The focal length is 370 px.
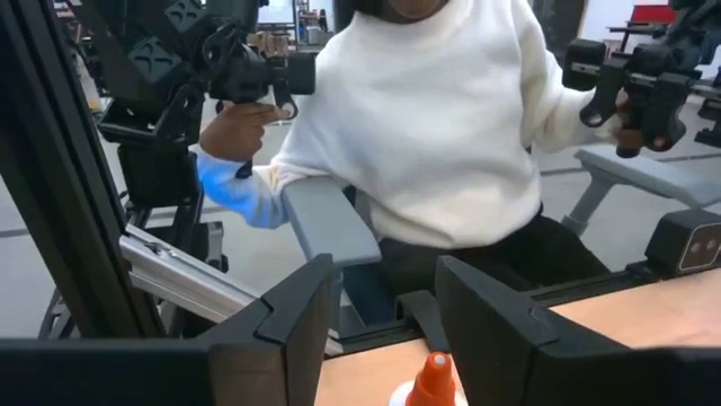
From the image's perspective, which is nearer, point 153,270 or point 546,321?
point 546,321

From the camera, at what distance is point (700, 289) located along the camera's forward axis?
0.945 ft

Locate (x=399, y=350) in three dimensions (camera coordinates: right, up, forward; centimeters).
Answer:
(2.8, -9.5, 24.1)

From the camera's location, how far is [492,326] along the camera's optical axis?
0.235 feet

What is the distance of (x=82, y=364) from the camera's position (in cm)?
3.4

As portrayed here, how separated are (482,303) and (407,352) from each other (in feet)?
0.59

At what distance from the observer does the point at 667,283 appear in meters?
0.29

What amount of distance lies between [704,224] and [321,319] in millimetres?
361

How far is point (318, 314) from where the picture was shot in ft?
0.27

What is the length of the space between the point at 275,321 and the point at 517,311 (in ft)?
0.15

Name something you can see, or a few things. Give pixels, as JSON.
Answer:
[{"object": "orange-capped bottle", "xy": [428, 381]}]

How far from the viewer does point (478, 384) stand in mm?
79

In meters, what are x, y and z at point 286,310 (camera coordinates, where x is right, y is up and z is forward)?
(-0.013, -0.020, 0.070)

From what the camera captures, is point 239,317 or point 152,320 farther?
point 152,320

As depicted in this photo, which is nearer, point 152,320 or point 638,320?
point 152,320

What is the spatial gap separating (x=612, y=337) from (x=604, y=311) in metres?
0.02

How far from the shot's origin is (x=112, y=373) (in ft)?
0.11

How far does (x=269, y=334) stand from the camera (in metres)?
0.06
